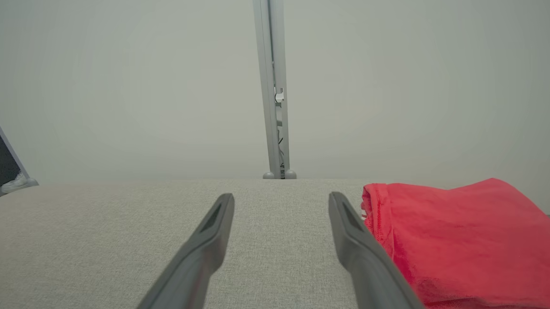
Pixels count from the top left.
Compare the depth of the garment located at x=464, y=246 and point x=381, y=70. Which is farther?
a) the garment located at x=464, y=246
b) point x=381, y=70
b
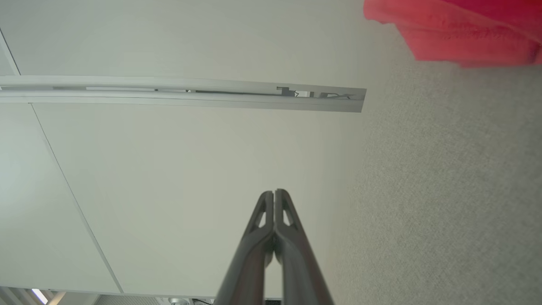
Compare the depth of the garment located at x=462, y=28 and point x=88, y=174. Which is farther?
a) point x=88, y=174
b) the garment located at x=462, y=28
a
